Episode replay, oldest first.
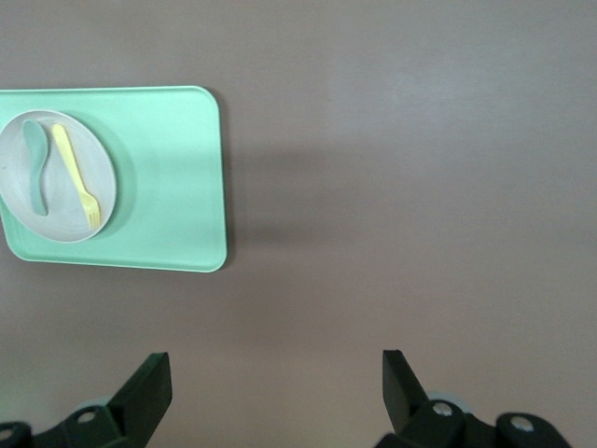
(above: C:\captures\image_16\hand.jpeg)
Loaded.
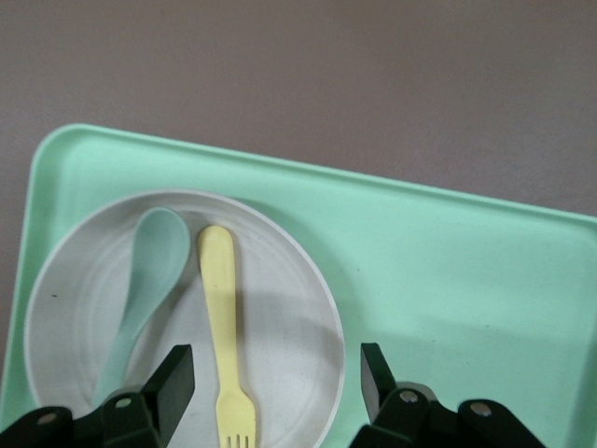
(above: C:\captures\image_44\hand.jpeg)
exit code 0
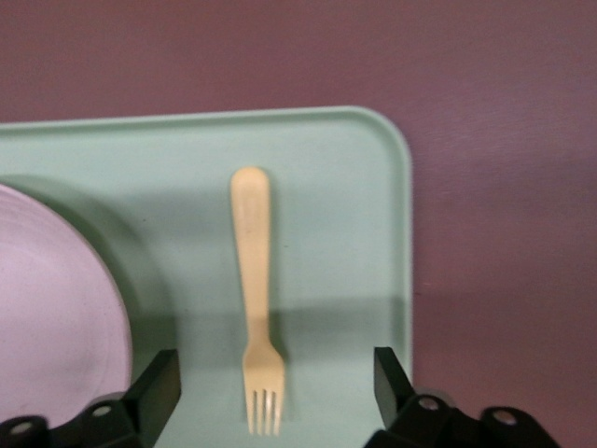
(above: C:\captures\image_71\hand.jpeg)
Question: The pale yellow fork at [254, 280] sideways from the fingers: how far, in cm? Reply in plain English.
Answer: Taken left-right from the claw, the pale yellow fork at [254, 280] is located 1.6 centimeters left.

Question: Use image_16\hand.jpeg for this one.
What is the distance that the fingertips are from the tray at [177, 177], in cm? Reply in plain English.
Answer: Straight-line range from the fingertips to the tray at [177, 177]: 41.4 centimeters.

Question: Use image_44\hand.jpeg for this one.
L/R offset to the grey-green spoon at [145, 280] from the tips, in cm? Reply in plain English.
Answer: For the fingers to line up with the grey-green spoon at [145, 280], the hand should shift 8.5 centimeters left.

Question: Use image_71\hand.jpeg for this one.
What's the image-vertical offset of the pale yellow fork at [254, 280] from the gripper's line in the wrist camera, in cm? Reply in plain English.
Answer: Aligning the fingers with the pale yellow fork at [254, 280], as seen in the wrist camera, takes a vertical move of 2.3 centimeters up.

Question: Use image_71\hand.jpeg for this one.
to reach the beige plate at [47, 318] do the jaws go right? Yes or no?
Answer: no

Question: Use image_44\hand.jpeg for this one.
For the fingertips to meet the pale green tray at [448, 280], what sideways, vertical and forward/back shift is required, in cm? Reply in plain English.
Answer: The hand-frame displacement from the fingertips to the pale green tray at [448, 280] is 10.3 centimeters right, 1.8 centimeters up and 6.2 centimeters forward.

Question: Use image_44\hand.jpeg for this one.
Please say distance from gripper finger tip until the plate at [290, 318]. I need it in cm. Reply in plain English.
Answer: Measured at the fingertips, my distance to the plate at [290, 318] is 6.9 centimeters.

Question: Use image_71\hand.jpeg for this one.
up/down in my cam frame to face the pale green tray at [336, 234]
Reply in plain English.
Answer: In my own camera frame, to point at the pale green tray at [336, 234] I have to go up.

